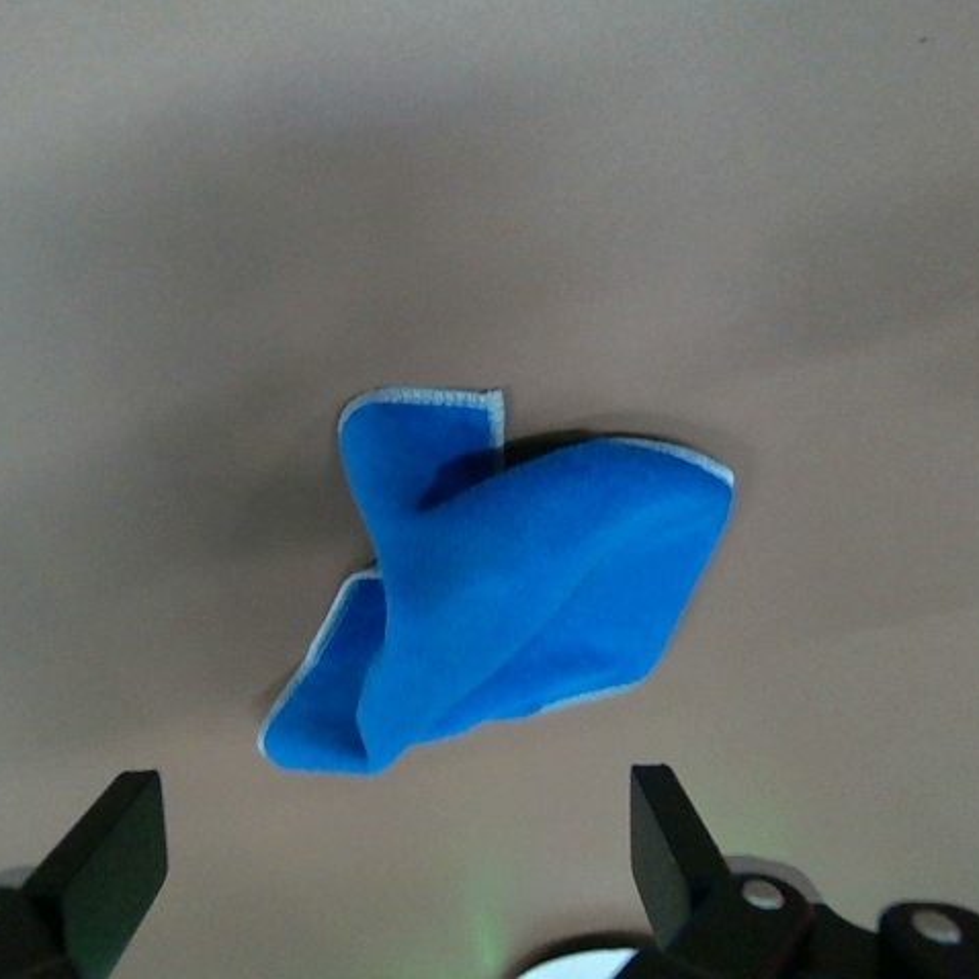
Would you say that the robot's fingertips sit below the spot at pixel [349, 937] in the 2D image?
no
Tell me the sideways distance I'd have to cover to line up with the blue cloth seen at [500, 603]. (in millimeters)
right 30 millimetres
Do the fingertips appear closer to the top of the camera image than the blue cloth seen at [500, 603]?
no
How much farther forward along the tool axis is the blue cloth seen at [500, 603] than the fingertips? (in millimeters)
about 132 millimetres
